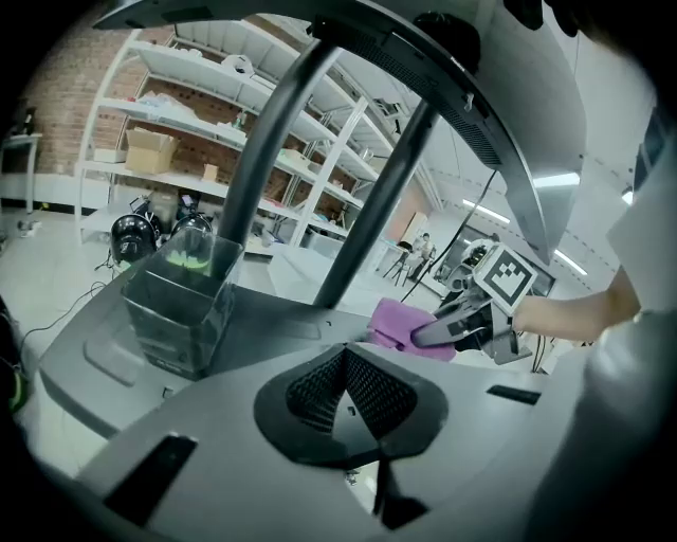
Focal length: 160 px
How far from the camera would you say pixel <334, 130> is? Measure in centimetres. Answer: 177.9 centimetres or so.
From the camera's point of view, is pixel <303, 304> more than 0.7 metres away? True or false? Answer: False
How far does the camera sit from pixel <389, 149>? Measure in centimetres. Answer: It's roughly 177.3 centimetres from the lens.
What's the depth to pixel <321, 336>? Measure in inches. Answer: Pixel <321, 336> sits about 9.2 inches away.
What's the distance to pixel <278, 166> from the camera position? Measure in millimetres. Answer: About 1636 millimetres from the camera.
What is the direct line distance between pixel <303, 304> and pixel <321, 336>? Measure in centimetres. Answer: About 7.2 centimetres apart.
